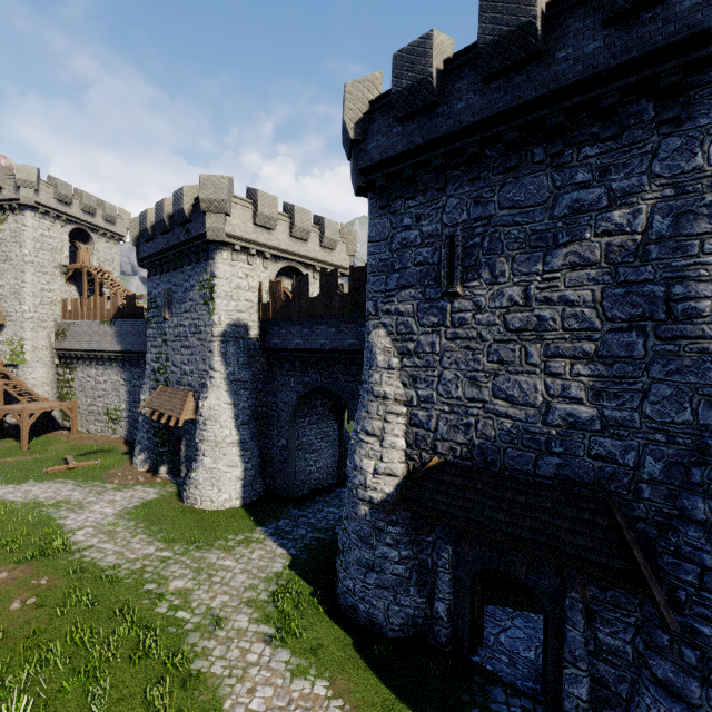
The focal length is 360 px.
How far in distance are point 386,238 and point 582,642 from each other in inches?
458

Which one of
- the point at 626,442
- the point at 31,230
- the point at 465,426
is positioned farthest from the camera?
the point at 31,230

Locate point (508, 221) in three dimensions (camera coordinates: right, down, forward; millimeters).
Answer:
(3938, -3451, 9164)

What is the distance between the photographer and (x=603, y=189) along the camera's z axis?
25.8 feet

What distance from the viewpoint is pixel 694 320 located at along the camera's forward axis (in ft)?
22.7

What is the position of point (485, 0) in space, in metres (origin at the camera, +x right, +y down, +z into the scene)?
(3.12, -8.55, 8.56)

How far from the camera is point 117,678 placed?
29.5 feet

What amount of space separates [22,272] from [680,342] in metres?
43.8

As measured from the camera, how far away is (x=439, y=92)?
9781 mm

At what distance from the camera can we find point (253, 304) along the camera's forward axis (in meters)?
20.4

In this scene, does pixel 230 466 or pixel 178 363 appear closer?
pixel 230 466

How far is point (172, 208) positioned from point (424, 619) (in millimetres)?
22240

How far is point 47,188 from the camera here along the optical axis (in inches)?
1268

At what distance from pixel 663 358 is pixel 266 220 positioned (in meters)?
18.6

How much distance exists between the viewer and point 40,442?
2864 cm

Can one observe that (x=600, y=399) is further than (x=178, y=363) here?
No

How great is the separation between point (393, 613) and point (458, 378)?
23.9ft

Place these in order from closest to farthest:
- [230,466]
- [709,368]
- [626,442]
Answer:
[709,368] < [626,442] < [230,466]

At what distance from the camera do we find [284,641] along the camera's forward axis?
10227 millimetres

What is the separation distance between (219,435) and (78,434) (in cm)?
2075

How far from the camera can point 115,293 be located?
3184 centimetres

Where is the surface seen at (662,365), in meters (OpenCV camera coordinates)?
(6.22, 0.19, 7.22)

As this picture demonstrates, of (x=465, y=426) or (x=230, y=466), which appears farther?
(x=230, y=466)
